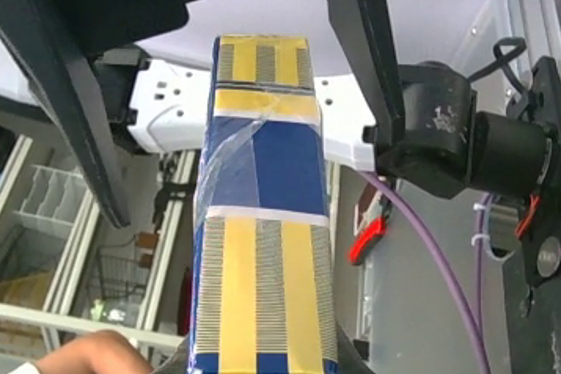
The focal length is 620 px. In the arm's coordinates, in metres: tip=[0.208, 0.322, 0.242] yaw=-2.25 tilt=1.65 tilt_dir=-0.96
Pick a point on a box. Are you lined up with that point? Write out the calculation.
Box: pixel (263, 288)
Going straight down, the gripper lands: right of the picture
Offset right in the picture ≈ 0.044 m, after correcting for the viewing angle (in raw pixels, the point is left of the landing spot)
Offset up in the picture ≈ -0.045 m
Picture right, in the arm's axes = (cos(yaw), sin(yaw)) = (cos(-2.25), sin(-2.25)) = (-0.628, -0.778)
Picture up, in the arm's axes = (-sin(yaw), cos(yaw)) = (0.778, -0.628)
Move = offset right × picture right + offset up × picture up = 0.044 × (-0.628, -0.778) + (-0.045) × (0.778, -0.628) = (-0.063, -0.006) m
Goal = tip + move = (0.208, 0.322) + (-0.063, -0.006) = (0.145, 0.316) m
Distance to move = √((-0.063)² + (-0.006)²) = 0.063 m
Lined up (within 0.02 m)? 0.063 ≥ 0.02, so no
